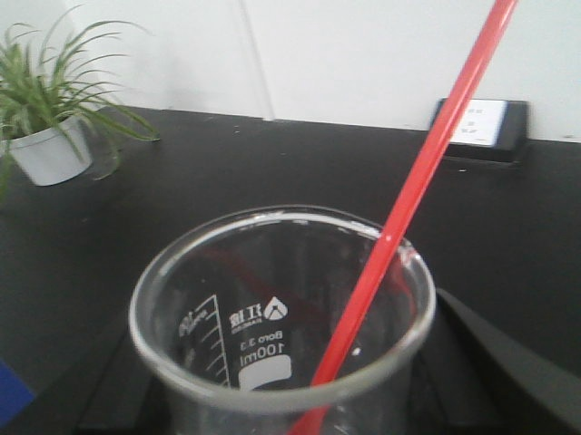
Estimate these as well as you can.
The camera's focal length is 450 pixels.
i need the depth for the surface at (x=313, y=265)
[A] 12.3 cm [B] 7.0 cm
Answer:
A
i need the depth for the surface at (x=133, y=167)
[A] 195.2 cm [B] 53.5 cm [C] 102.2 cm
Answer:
C
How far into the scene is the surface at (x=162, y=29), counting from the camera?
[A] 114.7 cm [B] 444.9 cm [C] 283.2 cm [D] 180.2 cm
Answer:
A
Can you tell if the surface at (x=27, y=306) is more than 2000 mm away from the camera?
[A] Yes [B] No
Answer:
B
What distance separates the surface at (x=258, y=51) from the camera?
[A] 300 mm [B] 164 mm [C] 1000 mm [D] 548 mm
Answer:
C
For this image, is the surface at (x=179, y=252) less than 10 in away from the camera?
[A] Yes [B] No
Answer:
A
